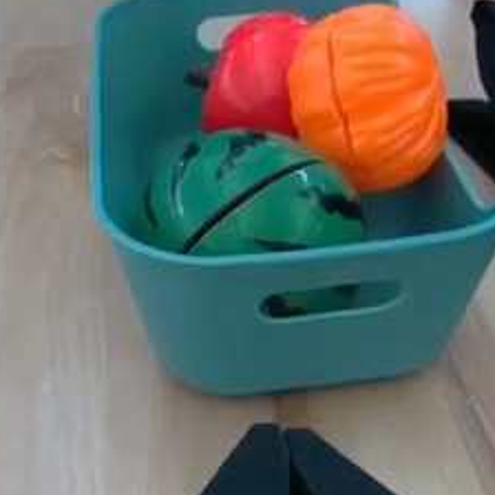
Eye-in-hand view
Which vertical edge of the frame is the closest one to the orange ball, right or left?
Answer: right
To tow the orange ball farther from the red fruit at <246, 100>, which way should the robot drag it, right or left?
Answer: right
